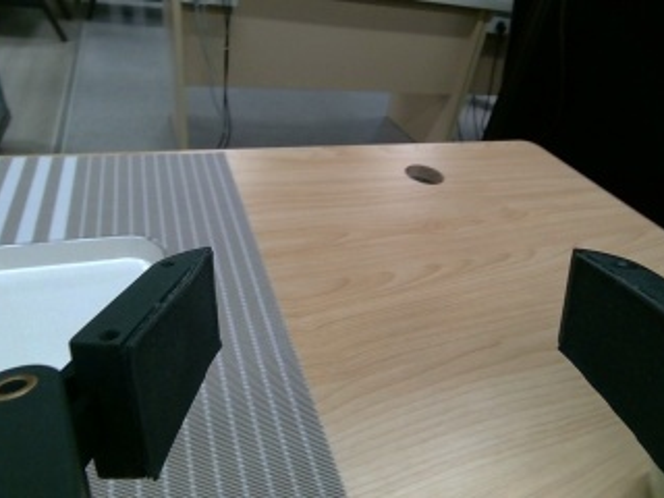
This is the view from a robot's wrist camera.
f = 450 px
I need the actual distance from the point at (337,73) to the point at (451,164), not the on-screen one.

121 centimetres

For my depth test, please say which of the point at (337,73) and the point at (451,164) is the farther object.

The point at (337,73)

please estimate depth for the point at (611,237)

50 centimetres

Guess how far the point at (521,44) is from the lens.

142 centimetres

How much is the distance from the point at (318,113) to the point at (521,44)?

120 centimetres

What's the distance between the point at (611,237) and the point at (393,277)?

29 centimetres

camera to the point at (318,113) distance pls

241 centimetres

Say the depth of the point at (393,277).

39 centimetres

